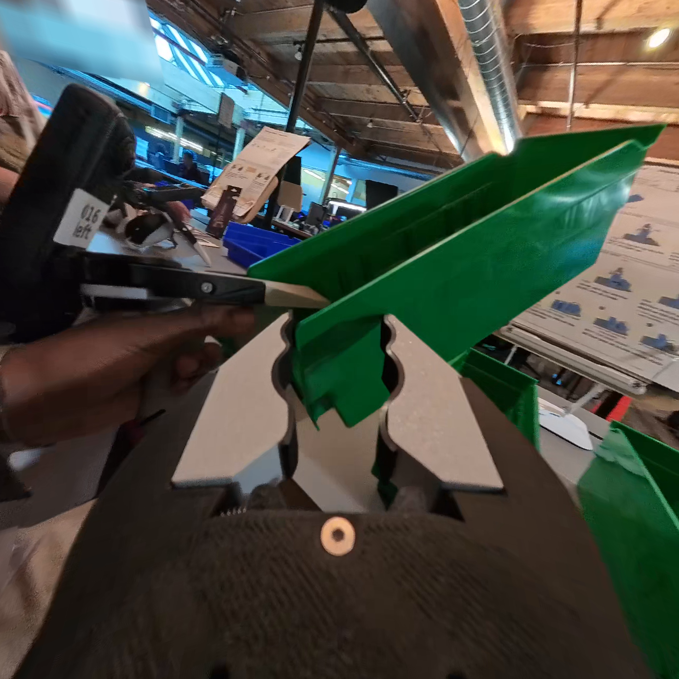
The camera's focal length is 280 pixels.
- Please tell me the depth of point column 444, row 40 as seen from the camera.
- Point column 444, row 40 is at a depth of 291.3 centimeters.
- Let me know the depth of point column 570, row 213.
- Point column 570, row 213 has a depth from the camera of 18.6 centimeters.
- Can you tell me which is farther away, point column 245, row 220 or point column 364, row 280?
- Of point column 245, row 220 and point column 364, row 280, the more remote from the camera is point column 245, row 220.
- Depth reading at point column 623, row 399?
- In this image, the depth of point column 623, row 399 is roughly 256.8 centimeters.
